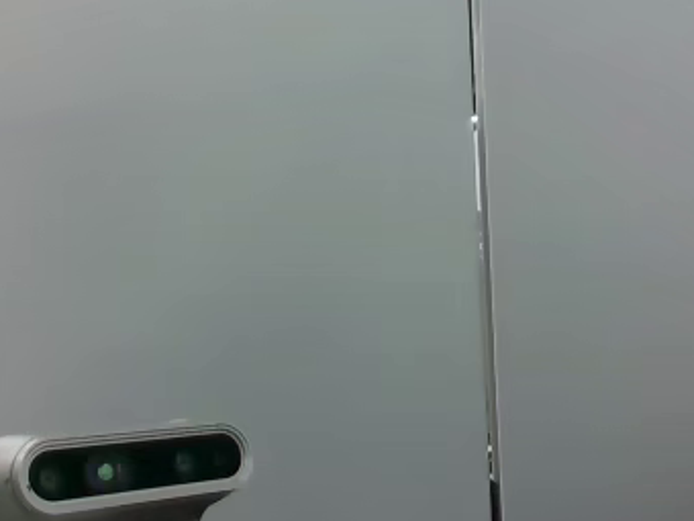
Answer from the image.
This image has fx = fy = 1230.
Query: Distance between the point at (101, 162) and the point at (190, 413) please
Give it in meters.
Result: Around 0.153 meters
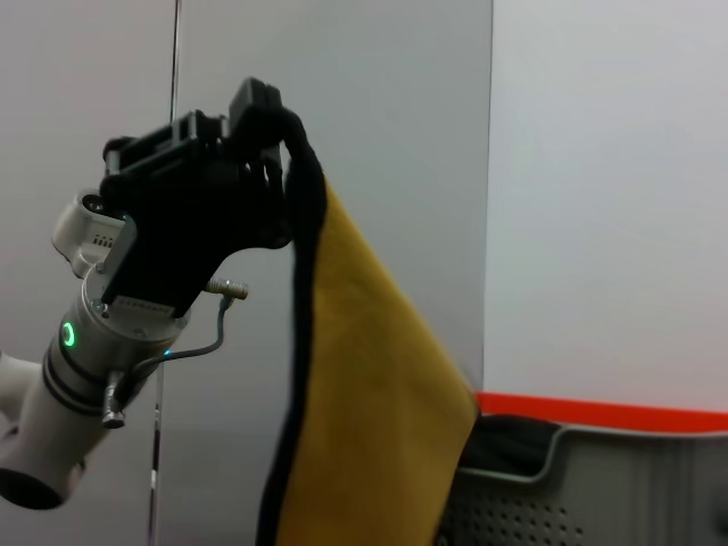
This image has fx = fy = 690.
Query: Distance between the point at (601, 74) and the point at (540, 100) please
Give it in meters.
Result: Around 0.090 meters
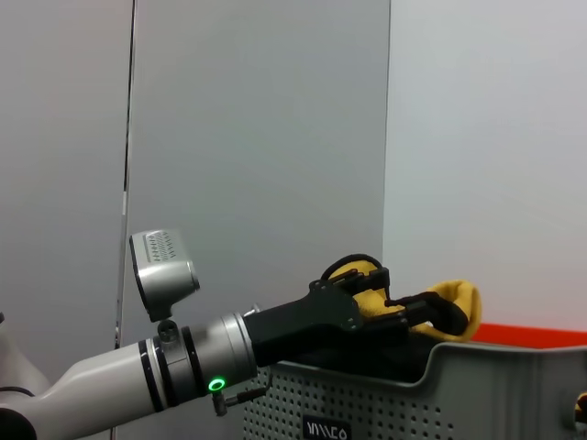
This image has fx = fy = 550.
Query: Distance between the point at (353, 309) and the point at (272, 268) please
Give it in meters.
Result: Around 0.365 meters
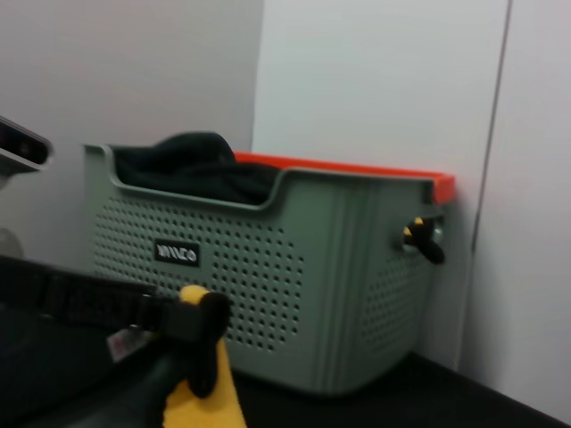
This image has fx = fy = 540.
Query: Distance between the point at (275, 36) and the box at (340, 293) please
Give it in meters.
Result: Around 0.533 meters
